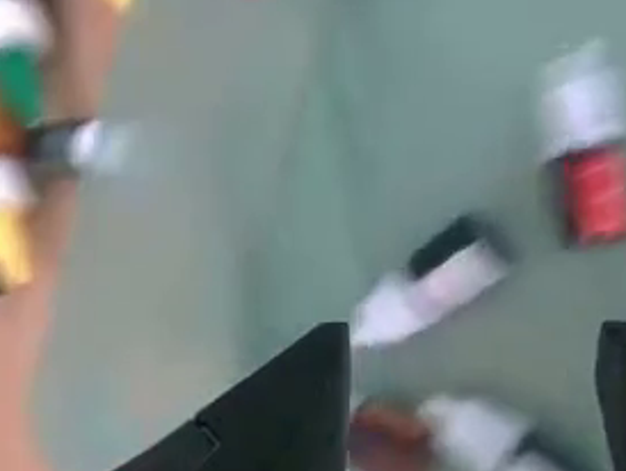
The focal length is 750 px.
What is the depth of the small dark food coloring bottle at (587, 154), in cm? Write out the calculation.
True size ≈ 5.2 cm
Edge pixels: (576, 50), (598, 244)
Size in pixels = sqrt((598 - 576)^2 + (244 - 50)^2) = 195 px
Depth = focal length * true size / size in pixels = 750 * 5.2 / 195 = 20.0 cm
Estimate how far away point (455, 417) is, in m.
0.210
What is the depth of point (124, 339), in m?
0.250
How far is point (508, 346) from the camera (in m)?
0.205
